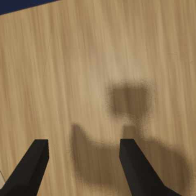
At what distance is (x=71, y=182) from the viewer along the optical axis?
200mm

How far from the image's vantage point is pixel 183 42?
0.17 meters

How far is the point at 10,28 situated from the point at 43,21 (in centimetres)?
4.7

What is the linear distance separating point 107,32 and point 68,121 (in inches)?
4.54

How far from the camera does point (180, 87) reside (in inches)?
6.92

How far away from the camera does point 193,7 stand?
170 millimetres

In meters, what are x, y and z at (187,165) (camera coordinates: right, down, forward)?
(0.097, 0.073, 0.179)

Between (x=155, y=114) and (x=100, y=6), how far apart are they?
0.14m

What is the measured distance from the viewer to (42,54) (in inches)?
7.75

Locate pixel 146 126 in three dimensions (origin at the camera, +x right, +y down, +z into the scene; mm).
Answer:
(54, 32, 183)

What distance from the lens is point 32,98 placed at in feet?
0.66

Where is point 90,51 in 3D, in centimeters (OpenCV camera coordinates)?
(-0.9, -5.5, 18.8)

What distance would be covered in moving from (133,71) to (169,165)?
4.43 inches

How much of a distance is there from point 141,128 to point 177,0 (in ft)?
0.47

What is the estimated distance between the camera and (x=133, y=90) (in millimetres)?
183

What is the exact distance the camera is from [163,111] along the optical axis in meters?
0.18

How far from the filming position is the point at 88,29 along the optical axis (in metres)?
0.19
